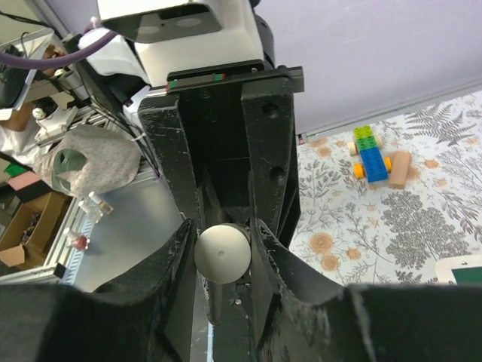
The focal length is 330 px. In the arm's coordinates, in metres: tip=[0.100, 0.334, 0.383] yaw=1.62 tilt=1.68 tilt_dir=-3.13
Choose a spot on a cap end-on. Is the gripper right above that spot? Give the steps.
Cap end-on: pixel (224, 254)
Where the gripper would land: below the image
Offset right in the image ~ 0.003 m
Offset up in the image ~ -0.021 m, after correcting for the viewing angle (in raw pixels, the point is above the landing spot)
Image right, in the arm's axes = (cos(yaw), sin(yaw)) = (cos(1.62), sin(1.62)) = (-0.049, 0.999)
Image up, in the arm's axes = (-sin(yaw), cos(yaw)) = (-0.999, -0.049)
Move = offset right * image right + offset up * image up = 0.003 * (-0.049, 0.999) + (-0.021) * (-0.999, -0.049) = (0.021, 0.004) m
Goal = tip + move = (0.100, 0.334) + (0.021, 0.004) = (0.121, 0.338) m
Length of the move = sqrt(0.021**2 + 0.004**2) = 0.021 m
Lined up (within 0.02 m)? 0.021 >= 0.02, so no
